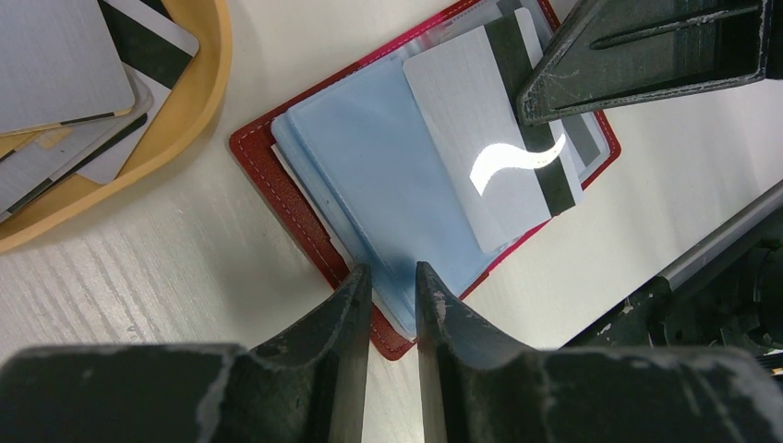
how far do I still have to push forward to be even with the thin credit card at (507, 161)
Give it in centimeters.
The thin credit card at (507, 161) is 4.4 centimeters ahead.
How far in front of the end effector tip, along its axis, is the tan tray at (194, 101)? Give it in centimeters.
About 2.9 centimeters.
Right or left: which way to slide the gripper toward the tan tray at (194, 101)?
Left for the tan tray at (194, 101).
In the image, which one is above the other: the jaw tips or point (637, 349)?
In the image, the jaw tips are above point (637, 349).
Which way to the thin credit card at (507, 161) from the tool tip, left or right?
Should be right.
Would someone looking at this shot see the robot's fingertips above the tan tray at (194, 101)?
No.
